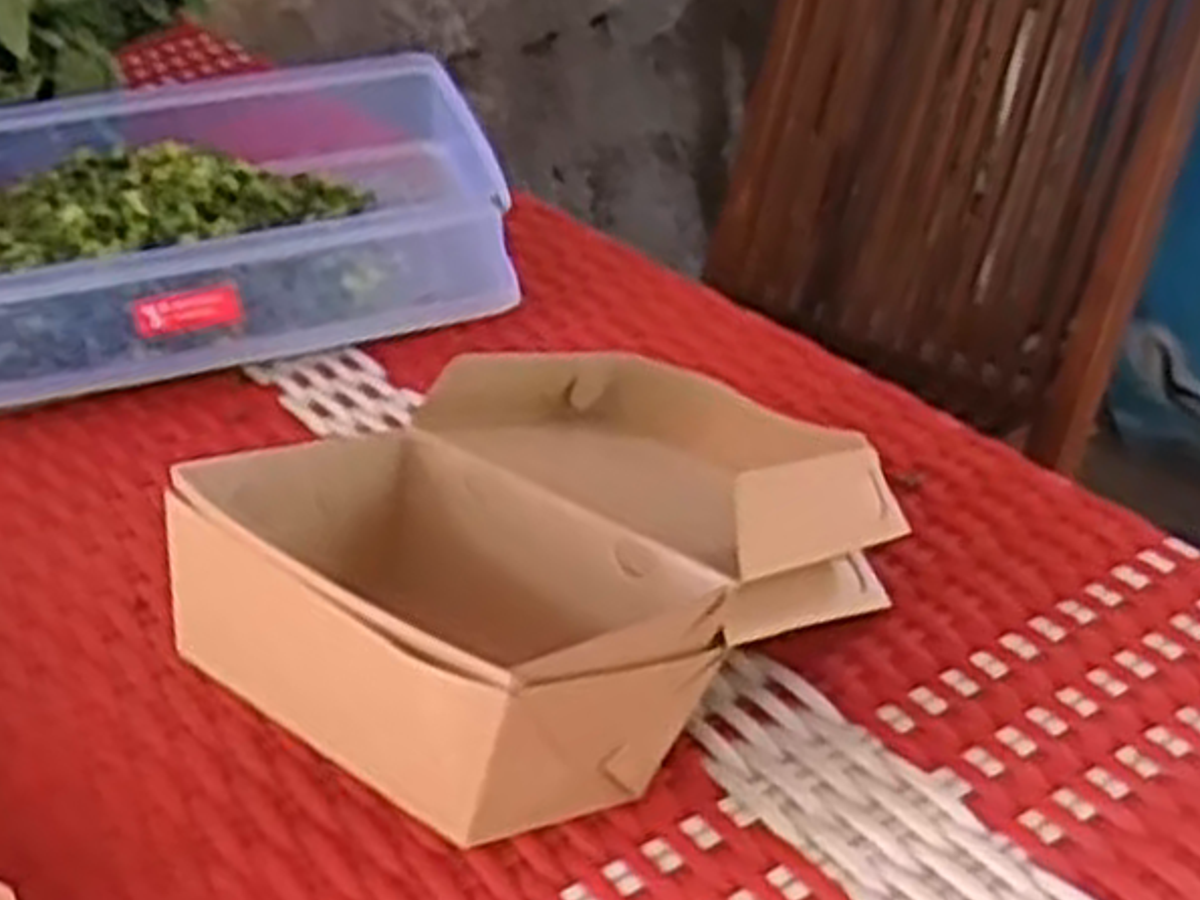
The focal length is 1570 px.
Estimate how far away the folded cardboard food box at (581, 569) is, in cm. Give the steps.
Endpoints: (235, 696), (877, 450)
Real size ≈ 21.1 cm
Apparent size = √((877 - 235)² + (696 - 450)²) = 688 px
Distance = focal length · real size / apparent size = 1570 · 21.1 / 688 = 48.1 cm
